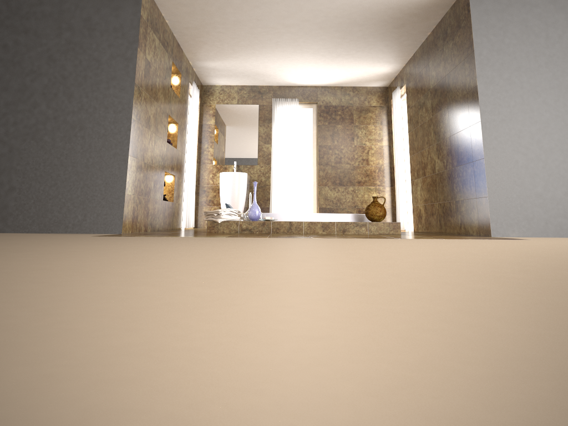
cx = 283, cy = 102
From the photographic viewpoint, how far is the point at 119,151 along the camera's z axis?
4506 mm

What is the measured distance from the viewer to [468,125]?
4.90m

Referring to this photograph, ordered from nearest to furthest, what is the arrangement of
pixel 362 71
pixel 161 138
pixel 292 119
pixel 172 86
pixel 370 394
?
pixel 370 394 < pixel 161 138 < pixel 172 86 < pixel 362 71 < pixel 292 119

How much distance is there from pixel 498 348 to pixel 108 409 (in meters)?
0.36

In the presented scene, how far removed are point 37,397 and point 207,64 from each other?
7.27 meters

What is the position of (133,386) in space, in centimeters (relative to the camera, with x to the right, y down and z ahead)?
(-11, 21, 35)

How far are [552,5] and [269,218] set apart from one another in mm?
3622

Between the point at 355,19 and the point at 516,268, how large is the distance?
185 inches

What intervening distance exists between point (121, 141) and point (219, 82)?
4.05 m

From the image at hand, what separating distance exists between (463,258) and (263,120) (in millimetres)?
6873

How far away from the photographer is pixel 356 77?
814 cm

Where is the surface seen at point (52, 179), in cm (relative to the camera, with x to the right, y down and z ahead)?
(-214, 71, 444)

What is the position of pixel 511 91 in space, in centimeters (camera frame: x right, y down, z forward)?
(222, -11, 467)

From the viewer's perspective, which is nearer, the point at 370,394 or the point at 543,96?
the point at 370,394

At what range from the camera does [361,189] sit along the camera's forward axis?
8.21m

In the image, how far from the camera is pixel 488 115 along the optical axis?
4.61m

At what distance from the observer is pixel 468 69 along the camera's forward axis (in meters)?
4.91

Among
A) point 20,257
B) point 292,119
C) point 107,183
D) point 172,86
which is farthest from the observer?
point 292,119

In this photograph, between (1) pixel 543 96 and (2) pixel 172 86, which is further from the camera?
(2) pixel 172 86

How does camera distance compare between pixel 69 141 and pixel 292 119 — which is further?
pixel 292 119

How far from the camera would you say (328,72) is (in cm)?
785

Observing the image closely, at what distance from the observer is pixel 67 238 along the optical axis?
324 centimetres

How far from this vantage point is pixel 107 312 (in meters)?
0.64
